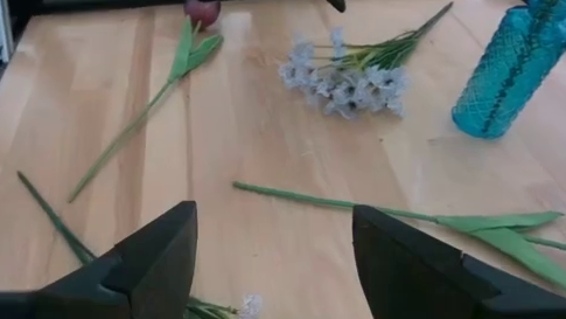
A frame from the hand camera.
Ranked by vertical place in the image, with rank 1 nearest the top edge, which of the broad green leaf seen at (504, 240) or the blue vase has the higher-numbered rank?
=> the broad green leaf
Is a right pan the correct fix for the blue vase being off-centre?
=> yes
